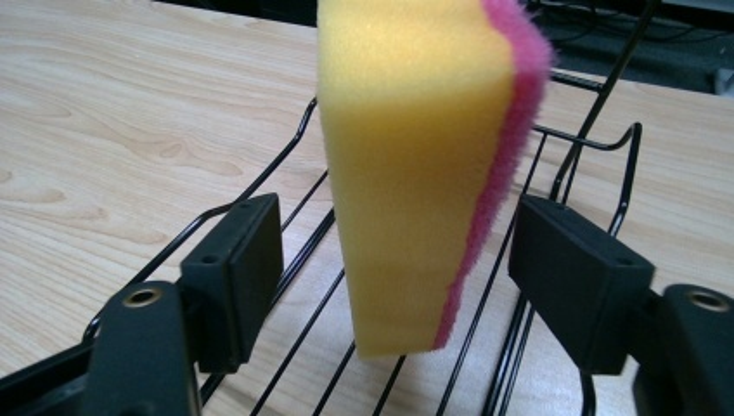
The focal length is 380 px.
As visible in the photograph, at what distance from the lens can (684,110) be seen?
25.0cm

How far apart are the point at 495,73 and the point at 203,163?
0.233 m

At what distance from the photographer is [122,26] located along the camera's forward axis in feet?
1.222

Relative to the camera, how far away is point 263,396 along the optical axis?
156mm

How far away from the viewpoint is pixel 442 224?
6.9 cm

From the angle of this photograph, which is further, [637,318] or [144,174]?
[144,174]

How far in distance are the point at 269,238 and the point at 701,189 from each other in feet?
0.792

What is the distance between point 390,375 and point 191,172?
174 millimetres

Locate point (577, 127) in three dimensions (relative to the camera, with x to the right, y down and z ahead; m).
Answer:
(0.139, -0.053, 0.246)

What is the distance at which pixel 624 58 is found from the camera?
158mm

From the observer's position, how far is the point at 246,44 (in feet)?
1.105

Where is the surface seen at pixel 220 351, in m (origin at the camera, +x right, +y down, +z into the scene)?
(-0.029, 0.028, 0.074)

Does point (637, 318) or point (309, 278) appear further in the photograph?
point (309, 278)

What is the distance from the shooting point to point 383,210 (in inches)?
2.63

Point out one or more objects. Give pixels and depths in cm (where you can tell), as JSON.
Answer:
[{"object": "rack wires", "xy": [302, 338]}, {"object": "sponge", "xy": [416, 174], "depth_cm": 5.9}]

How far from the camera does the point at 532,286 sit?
0.095 metres

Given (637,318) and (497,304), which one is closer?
(637,318)

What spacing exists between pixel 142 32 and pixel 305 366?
0.366m
